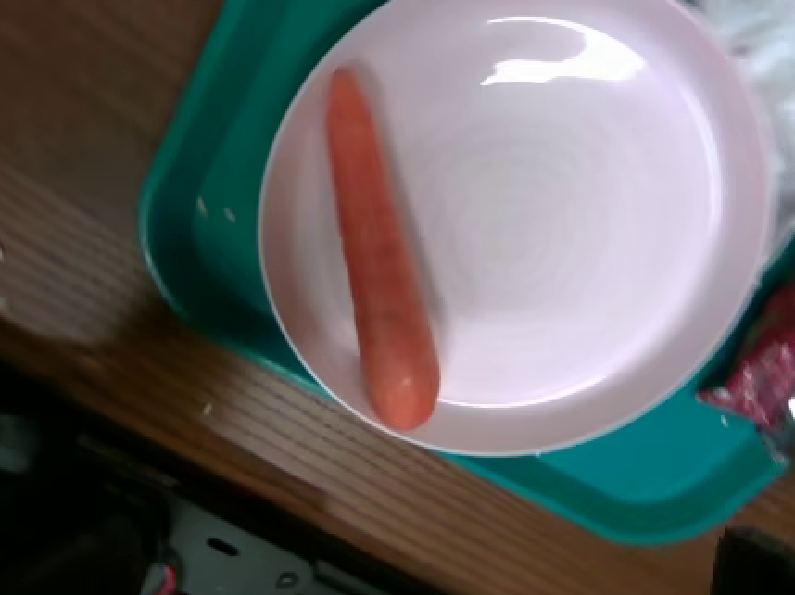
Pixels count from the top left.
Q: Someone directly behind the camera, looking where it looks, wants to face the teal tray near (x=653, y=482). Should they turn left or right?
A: right
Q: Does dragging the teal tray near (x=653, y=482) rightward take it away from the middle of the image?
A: yes
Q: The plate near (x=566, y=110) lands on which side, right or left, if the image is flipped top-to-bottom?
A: right
